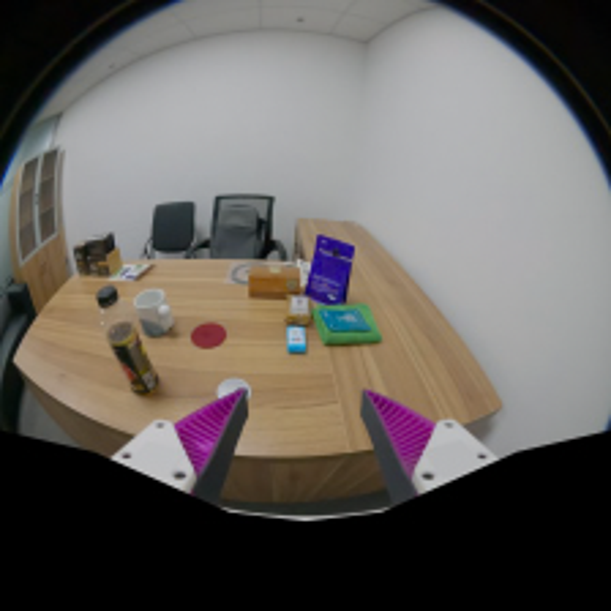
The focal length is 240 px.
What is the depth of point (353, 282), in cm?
87.9
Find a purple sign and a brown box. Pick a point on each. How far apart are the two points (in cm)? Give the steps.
Purple sign: at (331, 274), depth ≈ 69.5 cm
Brown box: at (271, 279), depth ≈ 68.9 cm
Difference across the image ≈ 17.6 cm
Depth difference = 69.5 - 68.9 = 0.6 cm
Total distance = √(difference across the image² + depth difference²) = √(17.6² + 0.6²) = 17.6 cm
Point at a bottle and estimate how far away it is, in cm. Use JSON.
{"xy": [126, 358], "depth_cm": 32.1}
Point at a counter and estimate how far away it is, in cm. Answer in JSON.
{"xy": [165, 391], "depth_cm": 40.0}
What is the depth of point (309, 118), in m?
1.413
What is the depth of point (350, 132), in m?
1.504
